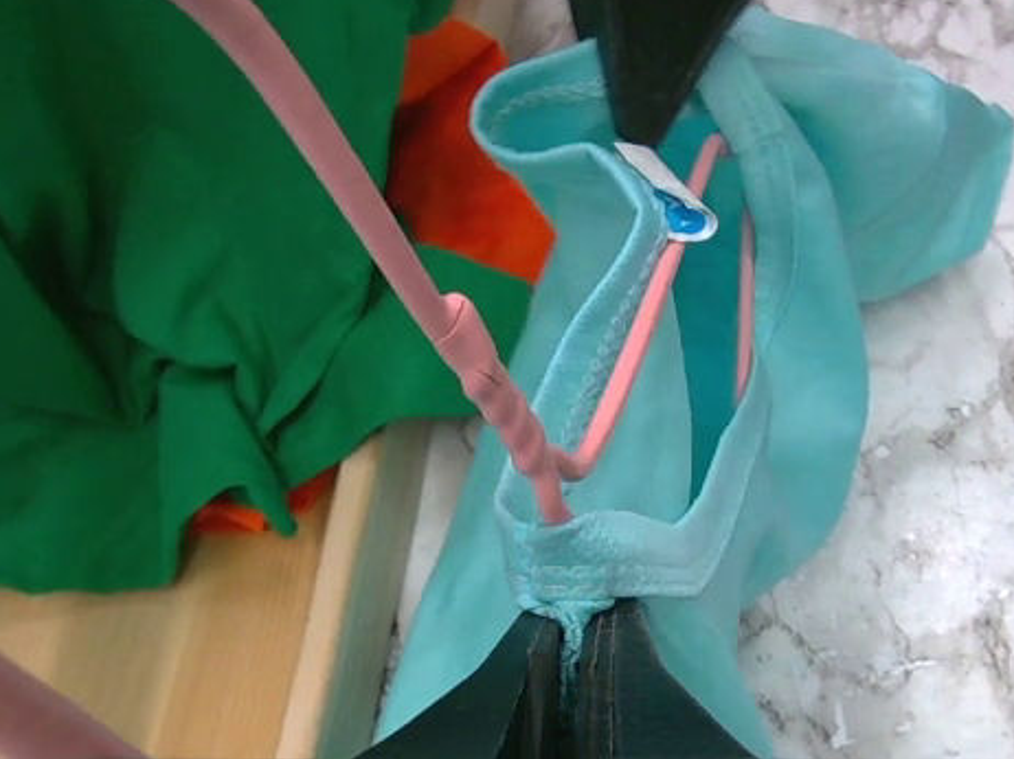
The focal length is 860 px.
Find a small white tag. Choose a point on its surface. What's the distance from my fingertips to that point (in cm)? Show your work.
Where the fingertips would meet: pixel (580, 614), depth ≈ 14.9 cm
Small white tag: pixel (690, 220), depth ≈ 18.4 cm
Forward = object depth − fingertip depth = 18.4 − 14.9 = 3.5 cm
Right of the fingertips ≈ 2.2 cm
Down from the fingertips ≈ -8.0 cm
Distance = √(forward² + right² + down²) = √(3.5² + 2.2² + (-8.0)²) = 9.0 cm
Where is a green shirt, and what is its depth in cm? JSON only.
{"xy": [159, 330], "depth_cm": 37.2}
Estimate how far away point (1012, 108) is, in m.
0.473
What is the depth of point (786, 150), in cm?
23.5
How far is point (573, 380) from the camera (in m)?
0.160
